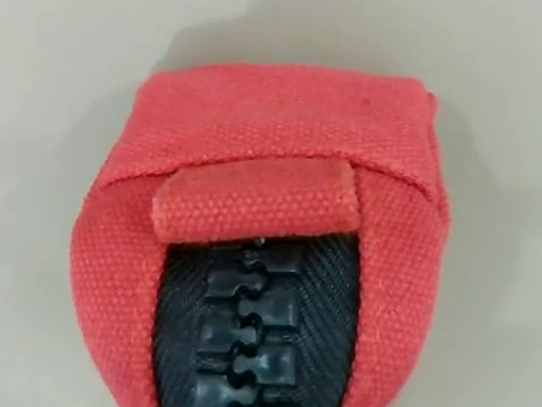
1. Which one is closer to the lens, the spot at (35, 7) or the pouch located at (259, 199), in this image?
The pouch located at (259, 199) is closer to the camera.
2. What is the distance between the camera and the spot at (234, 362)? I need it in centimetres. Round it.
It's about 7 centimetres away.
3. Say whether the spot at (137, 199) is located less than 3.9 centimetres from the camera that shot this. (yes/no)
no
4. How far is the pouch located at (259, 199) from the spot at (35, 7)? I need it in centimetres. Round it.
Best guess: 10 centimetres.
